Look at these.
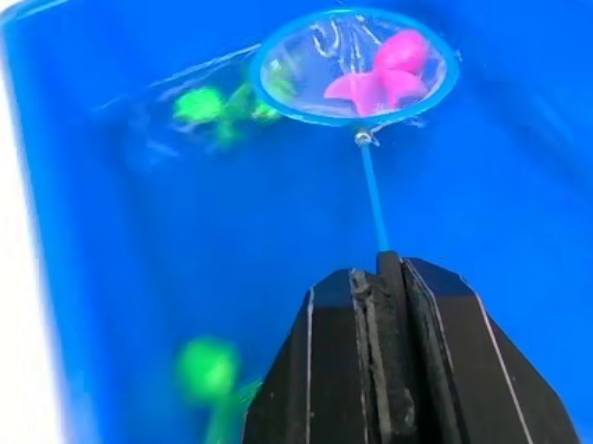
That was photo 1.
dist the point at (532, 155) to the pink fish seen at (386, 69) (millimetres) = 65
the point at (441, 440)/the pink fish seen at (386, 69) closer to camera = point at (441, 440)
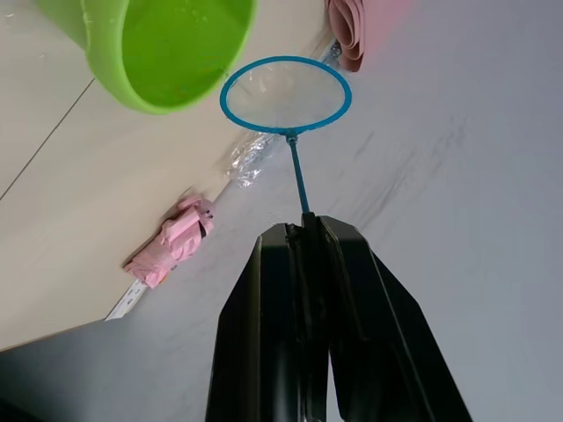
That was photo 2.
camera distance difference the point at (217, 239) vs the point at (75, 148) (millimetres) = 380
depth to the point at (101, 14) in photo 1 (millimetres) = 236
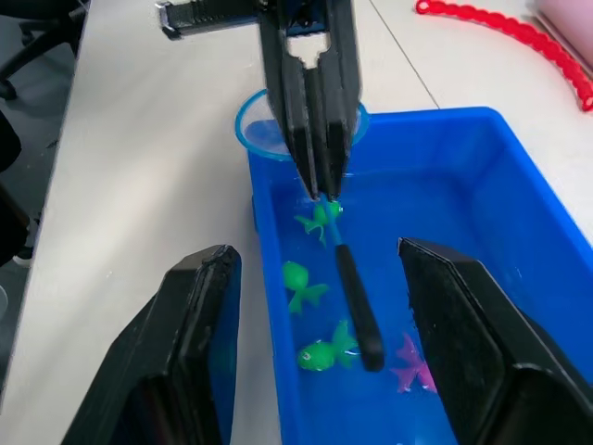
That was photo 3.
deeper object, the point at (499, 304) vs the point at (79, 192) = point at (79, 192)
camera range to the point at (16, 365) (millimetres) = 217
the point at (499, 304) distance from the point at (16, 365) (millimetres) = 266
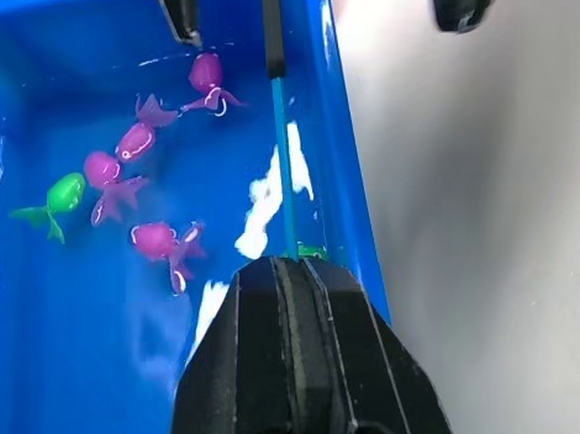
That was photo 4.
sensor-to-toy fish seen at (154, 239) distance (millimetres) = 215
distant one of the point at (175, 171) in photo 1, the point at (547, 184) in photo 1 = point at (175, 171) in photo 1
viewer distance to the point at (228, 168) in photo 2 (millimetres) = 629
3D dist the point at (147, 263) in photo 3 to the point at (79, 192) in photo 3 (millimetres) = 90
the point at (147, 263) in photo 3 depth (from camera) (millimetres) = 264
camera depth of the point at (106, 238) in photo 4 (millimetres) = 228
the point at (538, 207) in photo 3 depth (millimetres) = 244
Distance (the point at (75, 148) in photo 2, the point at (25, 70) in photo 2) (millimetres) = 84
